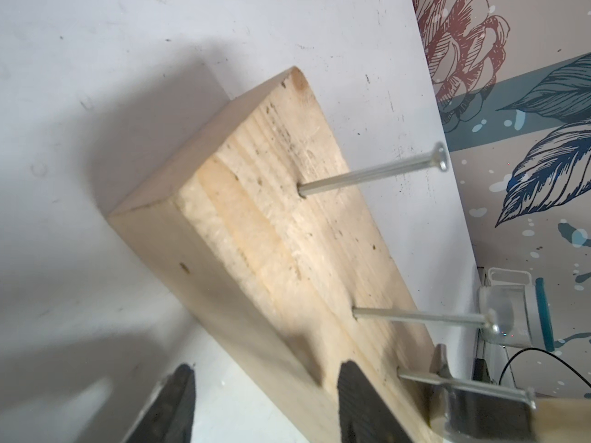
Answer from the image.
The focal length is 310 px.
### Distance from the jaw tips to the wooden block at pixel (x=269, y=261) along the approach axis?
Looks like 0.4in.

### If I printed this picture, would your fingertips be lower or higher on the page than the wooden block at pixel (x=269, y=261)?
The fingertips are lower in the picture.

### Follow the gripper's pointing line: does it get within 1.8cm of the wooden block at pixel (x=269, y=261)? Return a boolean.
False

